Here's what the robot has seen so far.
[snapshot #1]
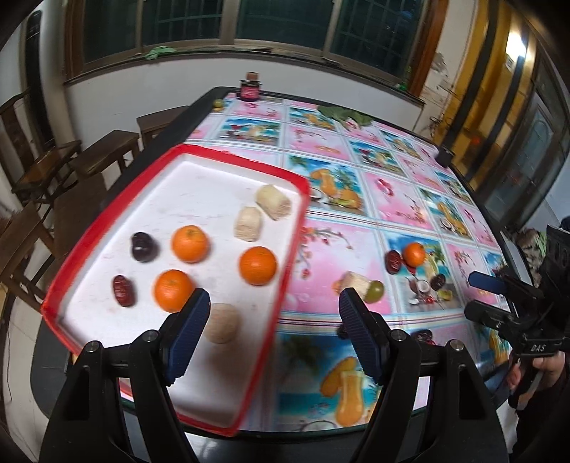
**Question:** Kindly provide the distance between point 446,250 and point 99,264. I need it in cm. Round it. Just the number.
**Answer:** 49

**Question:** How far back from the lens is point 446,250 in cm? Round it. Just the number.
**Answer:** 29

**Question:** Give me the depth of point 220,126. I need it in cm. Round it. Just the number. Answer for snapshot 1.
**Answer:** 43

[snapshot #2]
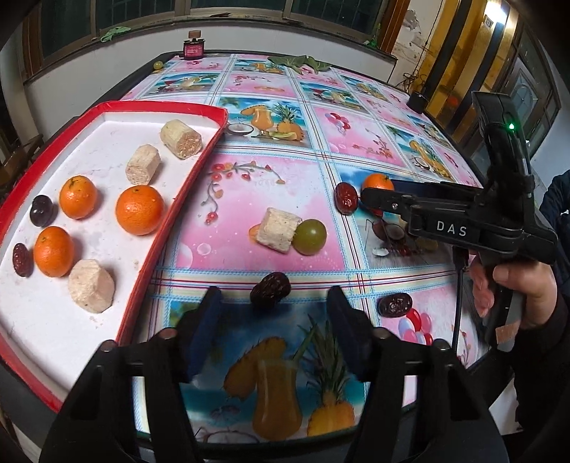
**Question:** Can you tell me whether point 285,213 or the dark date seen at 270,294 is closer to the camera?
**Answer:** dark date seen at 270,294

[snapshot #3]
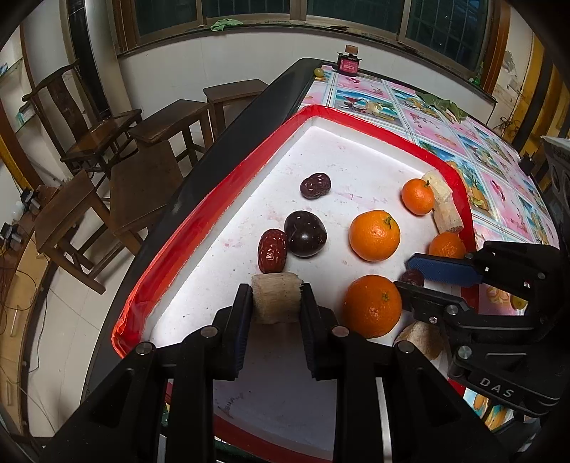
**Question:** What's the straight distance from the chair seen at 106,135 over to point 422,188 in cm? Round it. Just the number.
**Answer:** 135

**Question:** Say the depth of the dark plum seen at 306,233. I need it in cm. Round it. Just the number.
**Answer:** 13

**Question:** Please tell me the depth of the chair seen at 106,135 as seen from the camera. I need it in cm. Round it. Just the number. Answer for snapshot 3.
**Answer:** 86

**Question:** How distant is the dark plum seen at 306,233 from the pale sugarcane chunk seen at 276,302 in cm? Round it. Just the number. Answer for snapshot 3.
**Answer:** 5

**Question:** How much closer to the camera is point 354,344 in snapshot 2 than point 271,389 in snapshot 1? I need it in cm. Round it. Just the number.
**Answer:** 7

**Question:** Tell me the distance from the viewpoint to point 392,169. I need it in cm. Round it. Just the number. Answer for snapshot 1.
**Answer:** 42

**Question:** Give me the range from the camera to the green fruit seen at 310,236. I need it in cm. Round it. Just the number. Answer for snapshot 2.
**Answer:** 15

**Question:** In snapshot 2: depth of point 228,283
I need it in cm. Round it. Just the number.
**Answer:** 14

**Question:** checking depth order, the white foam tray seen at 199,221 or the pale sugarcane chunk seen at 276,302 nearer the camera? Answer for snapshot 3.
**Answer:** pale sugarcane chunk

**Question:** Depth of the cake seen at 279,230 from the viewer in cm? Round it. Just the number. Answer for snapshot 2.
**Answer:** 14

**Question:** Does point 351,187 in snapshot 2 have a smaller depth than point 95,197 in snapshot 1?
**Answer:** Yes.

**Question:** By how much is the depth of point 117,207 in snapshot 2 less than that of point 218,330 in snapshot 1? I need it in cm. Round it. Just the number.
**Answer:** 3

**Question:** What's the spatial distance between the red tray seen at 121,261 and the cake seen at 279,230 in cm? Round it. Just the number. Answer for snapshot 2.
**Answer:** 11

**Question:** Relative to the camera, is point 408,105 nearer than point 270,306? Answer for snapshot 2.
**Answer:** No.

